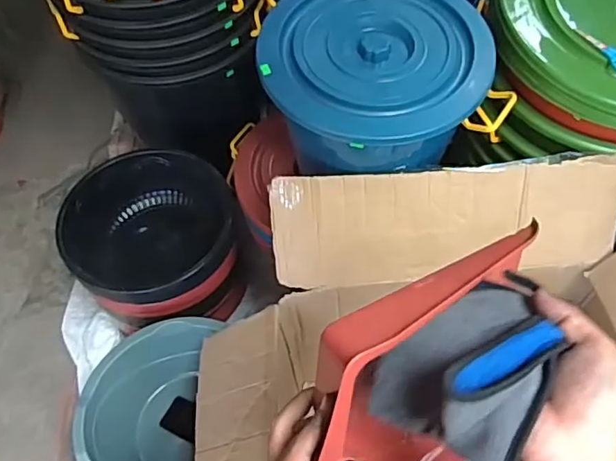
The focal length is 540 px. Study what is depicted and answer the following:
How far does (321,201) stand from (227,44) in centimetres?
52.2

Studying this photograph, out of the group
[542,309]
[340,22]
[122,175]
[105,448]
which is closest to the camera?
[542,309]

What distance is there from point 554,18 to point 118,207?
1.02 m

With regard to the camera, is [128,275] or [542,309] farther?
[128,275]

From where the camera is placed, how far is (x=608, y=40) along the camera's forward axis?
3.071 feet

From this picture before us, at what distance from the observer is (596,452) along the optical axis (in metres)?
0.31

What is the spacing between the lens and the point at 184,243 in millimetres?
1427

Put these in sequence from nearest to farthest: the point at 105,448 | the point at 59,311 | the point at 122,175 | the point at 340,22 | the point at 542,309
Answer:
the point at 542,309
the point at 340,22
the point at 105,448
the point at 122,175
the point at 59,311

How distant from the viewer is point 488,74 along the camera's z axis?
853mm

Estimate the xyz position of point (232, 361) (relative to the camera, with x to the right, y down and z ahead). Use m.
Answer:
(-0.141, 0.245, 1.015)

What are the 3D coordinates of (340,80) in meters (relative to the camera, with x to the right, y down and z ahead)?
(0.054, -0.244, 0.887)

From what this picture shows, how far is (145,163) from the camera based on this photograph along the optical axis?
4.396 feet

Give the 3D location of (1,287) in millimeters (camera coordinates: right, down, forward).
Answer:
(-893, 167, 1621)

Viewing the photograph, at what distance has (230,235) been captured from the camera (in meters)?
1.23

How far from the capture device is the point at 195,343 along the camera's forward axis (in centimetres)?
117.5

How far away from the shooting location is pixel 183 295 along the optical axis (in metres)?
1.29

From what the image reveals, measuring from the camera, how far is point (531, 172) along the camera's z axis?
0.91m

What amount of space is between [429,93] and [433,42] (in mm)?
85

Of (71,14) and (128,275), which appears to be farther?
(128,275)

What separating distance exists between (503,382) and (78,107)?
224.0cm

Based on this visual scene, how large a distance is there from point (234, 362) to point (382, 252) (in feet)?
1.13

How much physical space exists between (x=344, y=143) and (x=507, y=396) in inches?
24.20

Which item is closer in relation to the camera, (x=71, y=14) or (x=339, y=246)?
(x=339, y=246)
